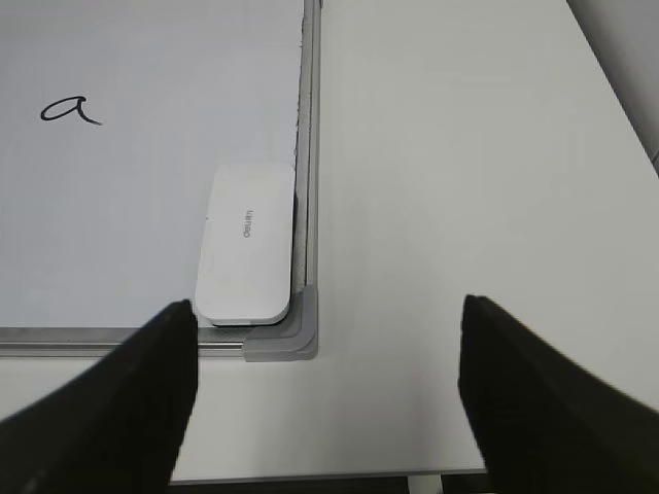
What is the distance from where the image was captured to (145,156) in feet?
1.394

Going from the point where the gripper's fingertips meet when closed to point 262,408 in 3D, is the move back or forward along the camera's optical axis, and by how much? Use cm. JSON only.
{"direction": "forward", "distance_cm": 19.2}

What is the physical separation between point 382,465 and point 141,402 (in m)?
0.240

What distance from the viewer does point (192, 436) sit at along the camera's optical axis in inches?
11.96

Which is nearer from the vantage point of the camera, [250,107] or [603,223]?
[603,223]

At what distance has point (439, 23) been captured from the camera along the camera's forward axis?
0.539 metres

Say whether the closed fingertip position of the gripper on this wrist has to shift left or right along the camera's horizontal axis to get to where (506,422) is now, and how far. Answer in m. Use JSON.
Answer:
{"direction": "right", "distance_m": 0.034}

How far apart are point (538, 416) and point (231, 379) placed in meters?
0.268

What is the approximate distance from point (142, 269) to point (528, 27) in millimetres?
451

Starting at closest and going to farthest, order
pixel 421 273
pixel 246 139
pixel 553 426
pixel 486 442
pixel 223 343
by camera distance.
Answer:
pixel 553 426 → pixel 486 442 → pixel 223 343 → pixel 421 273 → pixel 246 139

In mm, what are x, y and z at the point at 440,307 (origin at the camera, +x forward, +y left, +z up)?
(350, -75, -55)

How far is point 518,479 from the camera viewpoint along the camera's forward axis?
0.296 feet

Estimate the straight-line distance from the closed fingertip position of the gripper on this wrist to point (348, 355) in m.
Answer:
0.218

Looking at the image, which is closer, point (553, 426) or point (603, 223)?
point (553, 426)

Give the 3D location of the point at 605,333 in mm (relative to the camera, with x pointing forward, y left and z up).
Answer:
(338, -182, -70)

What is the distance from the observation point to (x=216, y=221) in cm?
36.7

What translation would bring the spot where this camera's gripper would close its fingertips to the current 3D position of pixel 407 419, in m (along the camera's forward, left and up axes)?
(0.187, -0.047, -0.091)

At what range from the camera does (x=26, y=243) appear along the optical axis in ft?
1.236

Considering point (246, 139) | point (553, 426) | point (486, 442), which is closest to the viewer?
point (553, 426)

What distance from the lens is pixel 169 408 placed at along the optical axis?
0.330 ft

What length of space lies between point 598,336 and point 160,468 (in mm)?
320

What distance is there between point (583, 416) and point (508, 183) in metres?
0.363

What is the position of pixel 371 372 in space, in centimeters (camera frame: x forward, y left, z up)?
(32.5, -2.5, -9.2)

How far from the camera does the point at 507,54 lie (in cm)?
50.9

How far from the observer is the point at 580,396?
0.256 feet

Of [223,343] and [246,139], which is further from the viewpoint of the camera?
[246,139]

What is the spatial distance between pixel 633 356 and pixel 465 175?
0.578 ft
